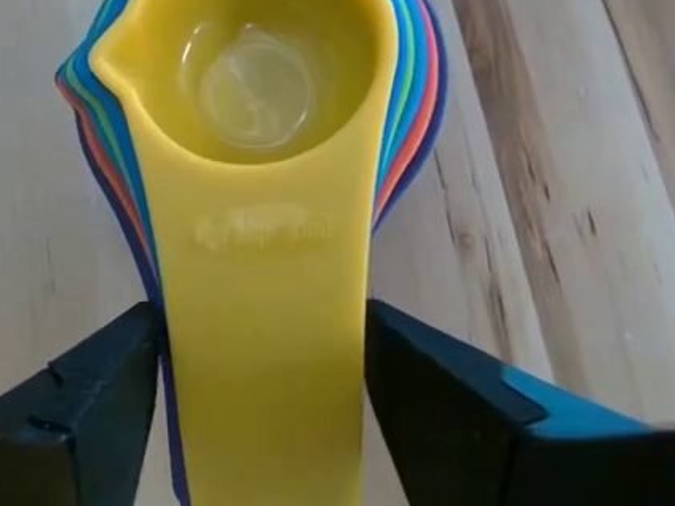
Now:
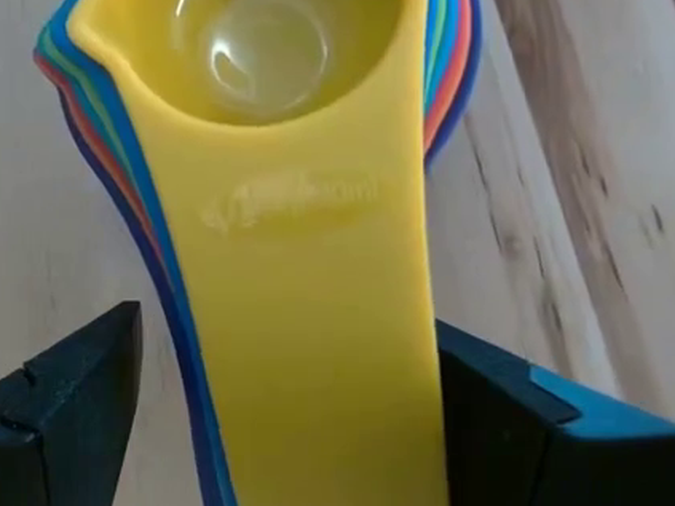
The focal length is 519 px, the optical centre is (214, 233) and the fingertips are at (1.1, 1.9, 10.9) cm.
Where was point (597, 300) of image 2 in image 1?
[536, 292]
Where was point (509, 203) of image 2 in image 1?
[464, 203]
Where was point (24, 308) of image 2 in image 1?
[25, 291]
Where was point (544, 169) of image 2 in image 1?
[495, 175]
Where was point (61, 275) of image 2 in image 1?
[59, 263]
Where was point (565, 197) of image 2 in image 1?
[513, 199]
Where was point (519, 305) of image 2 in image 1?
[468, 293]
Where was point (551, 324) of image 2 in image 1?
[496, 312]
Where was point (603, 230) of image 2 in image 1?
[544, 230]
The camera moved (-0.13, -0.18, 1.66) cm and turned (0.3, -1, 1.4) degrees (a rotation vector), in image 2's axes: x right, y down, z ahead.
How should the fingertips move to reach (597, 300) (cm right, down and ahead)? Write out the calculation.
Same point in image 1: (536, 292)
Lens distortion: small
Corrected for the turn = (536, 292) rotated by (-0.3, 1, -1.4) degrees = (550, 287)
Disparity in x = 550 − 597 = -47 px
Pixels from centre = 550 − 214 = 336 px
Depth = (focal length × move right − pixels from centre × move ahead) / disparity = (519 × (-0.13) − 336 × 1.66) / (-47) = (-67.47 − 557.76) / (-47) = -625.23 / (-47) = 13.3 cm
Right of the camera = (x − centre x) × depth / focal length = (597 − 214) × 13.3 / 519 = 9.8 cm
Down from the camera = (y − centre y) × depth / focal length = (300 − 233) × 13.3 / 519 = 1.7 cm
Offset = (right, down, depth) − fingertips = (9.8, 1.7, 13.3) − (1.1, 1.9, 10.9) = (8.7, -0.2, 2.4) cm
Between the fingers? no
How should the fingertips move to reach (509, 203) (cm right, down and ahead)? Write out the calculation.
Same point in image 1: (464, 203)
Lens distortion: small
Corrected for the turn = (464, 203) rotated by (-0.3, 1, -1.4) degrees = (474, 199)
Disparity in x = 474 − 509 = -35 px
Pixels from centre = 474 − 214 = 260 px
Depth = (focal length × move right − pixels from centre × move ahead) / disparity = (519 × (-0.13) − 260 × 1.66) / (-35) = (-67.47 − 431.6) / (-35) = -499.07 / (-35) = 14.3 cm
Right of the camera = (x − centre x) × depth / focal length = (509 − 214) × 14.3 / 519 = 8.1 cm
Down from the camera = (y − centre y) × depth / focal length = (203 − 233) × 14.3 / 519 = -0.8 cm
Offset = (right, down, depth) − fingertips = (8.1, -0.8, 14.3) − (1.1, 1.9, 10.9) = (7.0, -2.7, 3.4) cm
Between the fingers? no
